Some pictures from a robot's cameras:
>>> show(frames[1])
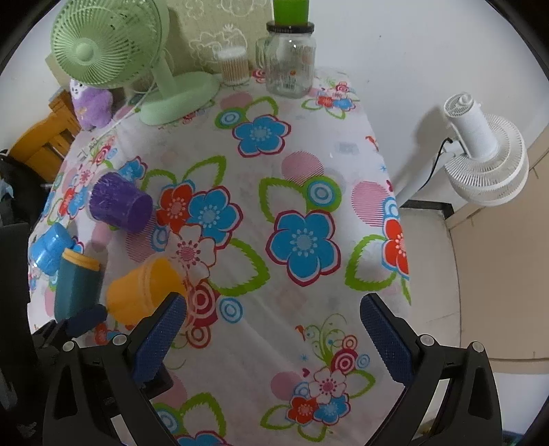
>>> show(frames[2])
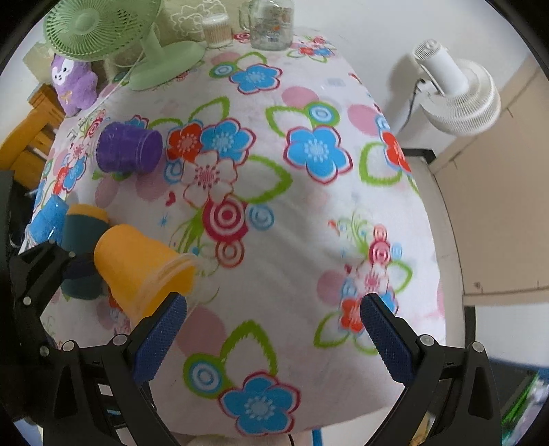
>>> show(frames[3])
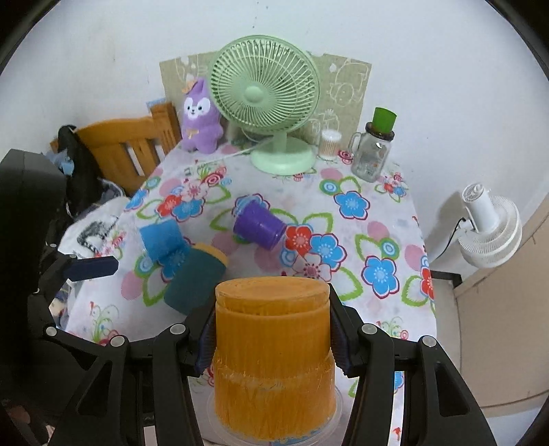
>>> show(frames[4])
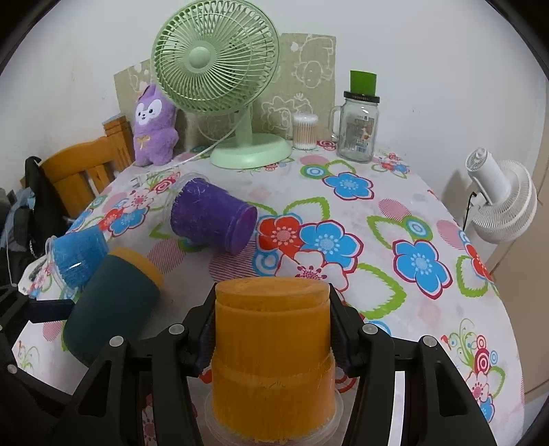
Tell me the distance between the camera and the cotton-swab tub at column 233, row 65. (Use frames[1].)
Approx. 30.0 centimeters

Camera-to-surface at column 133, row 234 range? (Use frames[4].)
Approx. 25.7 centimeters

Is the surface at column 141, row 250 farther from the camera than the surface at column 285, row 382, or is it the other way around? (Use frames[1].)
The surface at column 141, row 250

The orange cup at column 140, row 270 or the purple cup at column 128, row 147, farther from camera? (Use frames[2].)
The purple cup

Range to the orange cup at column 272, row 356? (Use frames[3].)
Approx. 7.2 centimeters

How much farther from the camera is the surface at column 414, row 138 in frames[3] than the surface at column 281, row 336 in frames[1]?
29.1 centimeters

